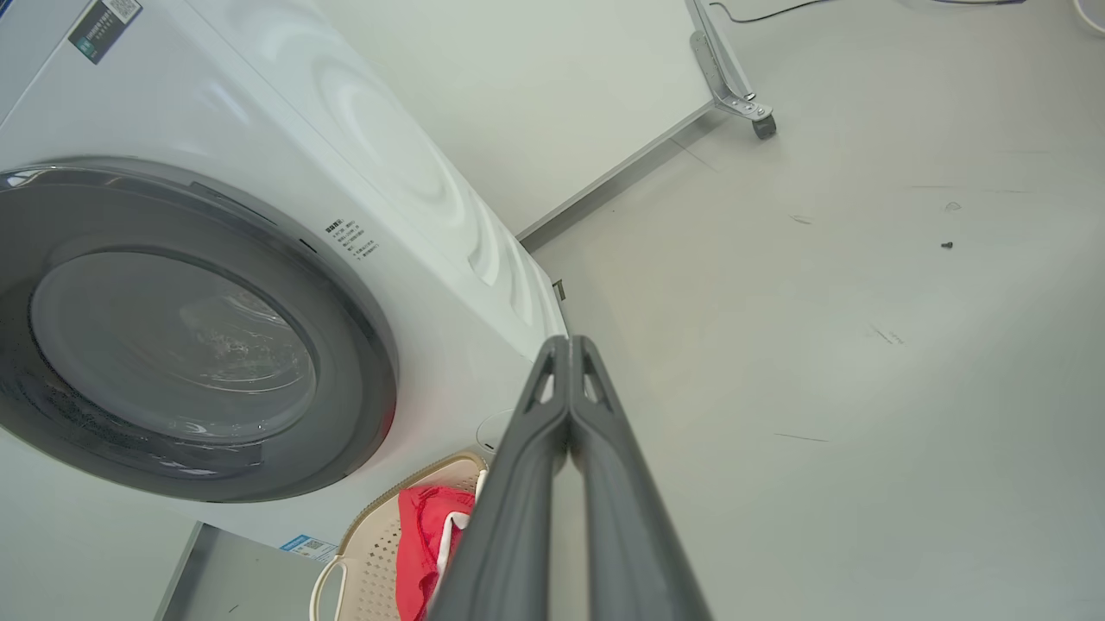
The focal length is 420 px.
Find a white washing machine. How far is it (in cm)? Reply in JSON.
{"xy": [281, 313], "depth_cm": 45.8}
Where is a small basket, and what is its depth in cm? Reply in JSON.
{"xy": [369, 542], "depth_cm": 65.9}
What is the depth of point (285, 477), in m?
0.59
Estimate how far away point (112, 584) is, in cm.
96.0
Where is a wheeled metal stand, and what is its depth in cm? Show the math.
Location: (722, 72)
Endpoints: (695, 31), (763, 139)
Apparent span = sqrt((763 - 695)^2 + (139 - 31)^2) = 128 px
Real span ≈ 28.9 cm
Distance = focal length * real span / apparent span = 420 * 28.9 / 128 = 94.8 cm
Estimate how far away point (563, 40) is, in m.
0.88
